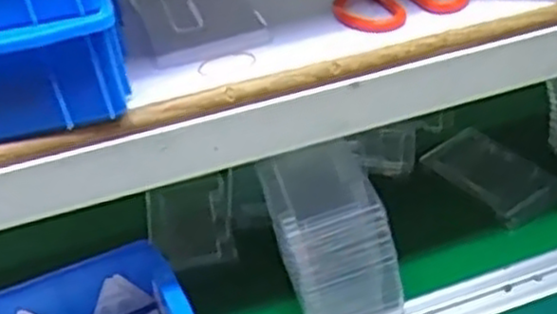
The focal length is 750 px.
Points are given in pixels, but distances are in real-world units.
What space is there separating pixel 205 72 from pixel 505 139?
0.421 m

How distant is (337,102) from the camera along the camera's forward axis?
18.79 inches

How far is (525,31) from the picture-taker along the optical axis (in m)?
0.486

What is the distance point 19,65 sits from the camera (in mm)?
402

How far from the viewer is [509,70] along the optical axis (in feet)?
1.633

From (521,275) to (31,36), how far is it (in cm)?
41.5

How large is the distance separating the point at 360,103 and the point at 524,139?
14.19 inches

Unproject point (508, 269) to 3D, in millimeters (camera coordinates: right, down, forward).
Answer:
(191, 93, 605)

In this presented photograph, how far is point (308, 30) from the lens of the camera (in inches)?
19.43

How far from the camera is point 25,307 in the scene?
588 mm

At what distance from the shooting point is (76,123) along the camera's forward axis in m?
0.429

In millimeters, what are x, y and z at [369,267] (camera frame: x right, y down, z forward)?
(67, 82, 547)

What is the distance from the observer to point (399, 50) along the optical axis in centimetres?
46.9

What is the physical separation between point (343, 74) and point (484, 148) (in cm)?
31.1

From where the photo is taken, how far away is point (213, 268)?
65.0cm

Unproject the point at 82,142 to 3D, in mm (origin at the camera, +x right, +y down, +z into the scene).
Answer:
(-111, -8, 442)
